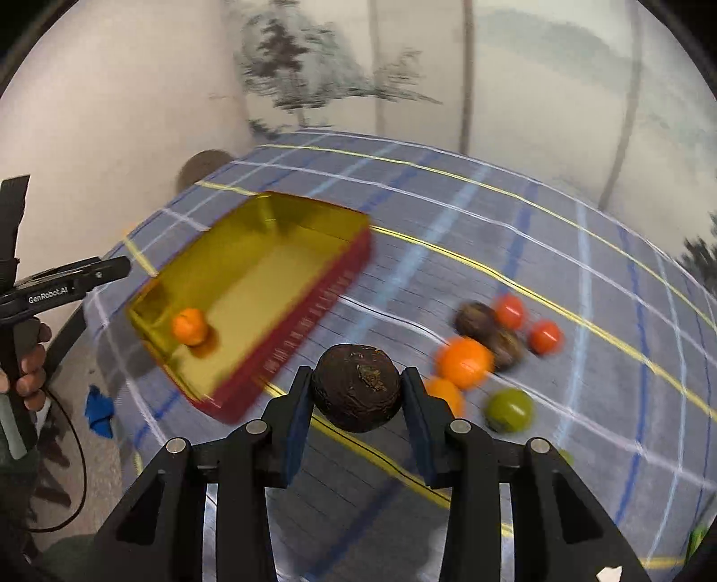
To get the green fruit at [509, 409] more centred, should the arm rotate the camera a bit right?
yes
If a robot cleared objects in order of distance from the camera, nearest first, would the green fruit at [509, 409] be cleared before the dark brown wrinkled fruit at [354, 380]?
no
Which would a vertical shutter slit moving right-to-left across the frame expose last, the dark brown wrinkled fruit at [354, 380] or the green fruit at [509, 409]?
the dark brown wrinkled fruit
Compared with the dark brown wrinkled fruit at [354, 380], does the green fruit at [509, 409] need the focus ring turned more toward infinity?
yes
